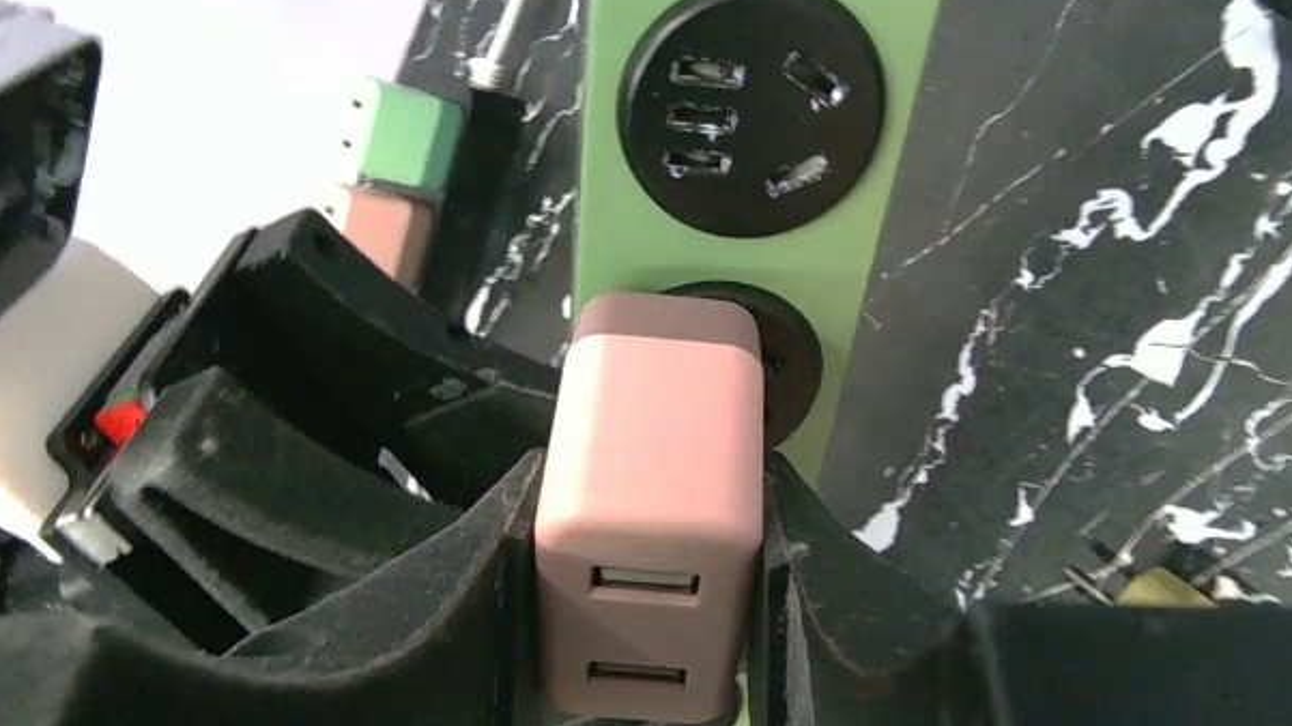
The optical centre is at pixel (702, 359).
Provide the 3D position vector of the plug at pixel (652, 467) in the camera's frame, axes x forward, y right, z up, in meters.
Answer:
(0.113, -0.006, -0.013)
